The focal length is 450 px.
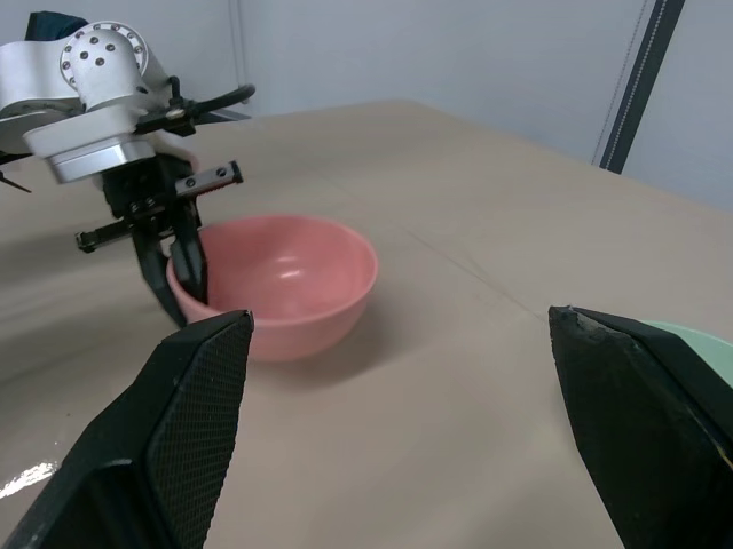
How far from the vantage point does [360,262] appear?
340 millimetres

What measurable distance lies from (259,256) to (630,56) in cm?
79.9

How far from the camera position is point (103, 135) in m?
0.257

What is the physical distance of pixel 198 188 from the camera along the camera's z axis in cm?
29.9

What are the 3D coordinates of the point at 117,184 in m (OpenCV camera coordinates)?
(-0.154, -0.057, 0.284)

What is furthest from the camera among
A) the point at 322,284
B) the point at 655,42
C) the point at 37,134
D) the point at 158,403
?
the point at 655,42

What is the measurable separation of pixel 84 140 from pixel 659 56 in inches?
35.23

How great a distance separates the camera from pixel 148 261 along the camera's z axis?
0.978 ft

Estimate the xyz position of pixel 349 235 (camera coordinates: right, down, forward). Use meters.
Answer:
(-0.008, -0.030, 0.352)

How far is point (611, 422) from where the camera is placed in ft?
0.248

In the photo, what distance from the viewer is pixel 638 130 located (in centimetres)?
81.7

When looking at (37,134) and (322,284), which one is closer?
(37,134)

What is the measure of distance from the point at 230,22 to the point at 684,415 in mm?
1270

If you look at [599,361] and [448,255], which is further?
[448,255]

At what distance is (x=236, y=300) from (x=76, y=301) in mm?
131

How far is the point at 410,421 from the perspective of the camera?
0.279m

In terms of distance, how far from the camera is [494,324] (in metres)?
0.367

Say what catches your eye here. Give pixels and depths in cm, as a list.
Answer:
- pink bowl [286,279]: 36.3 cm
